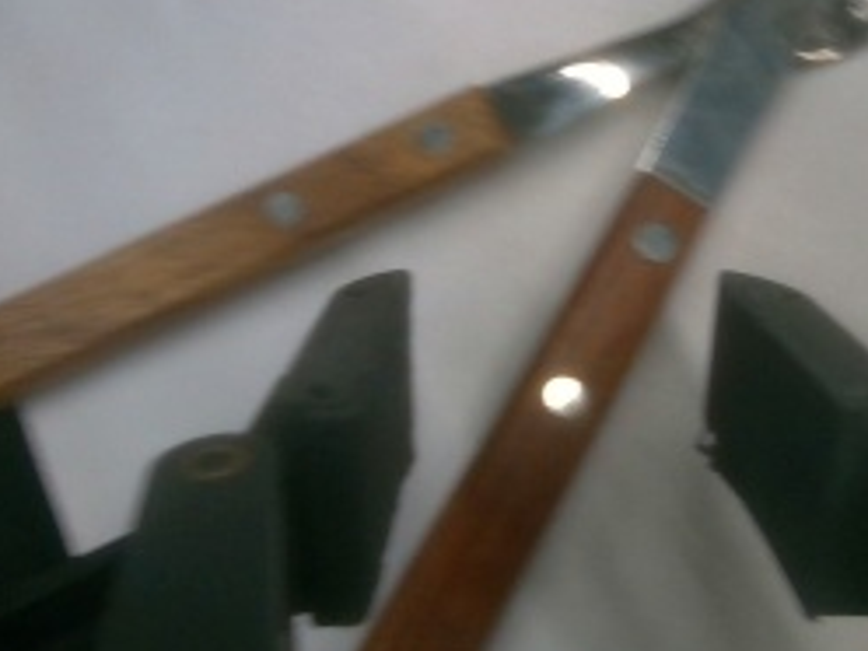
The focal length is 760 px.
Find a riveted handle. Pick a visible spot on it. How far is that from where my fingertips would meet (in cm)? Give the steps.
Where the fingertips would meet: at (552, 320), depth ≈ 11.2 cm
Riveted handle: at (36, 337), depth ≈ 12.5 cm
Ahead = object depth − fingertip depth = 12.5 − 11.2 = 1.3 cm
Right of the fingertips ≈ -8.4 cm
Down from the fingertips ≈ 0.4 cm
Distance = √(ahead² + right² + down²) = √(1.3² + (-8.4)² + 0.4²) = 8.5 cm
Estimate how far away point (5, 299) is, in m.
0.138
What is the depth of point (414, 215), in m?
0.132
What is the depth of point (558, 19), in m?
0.138
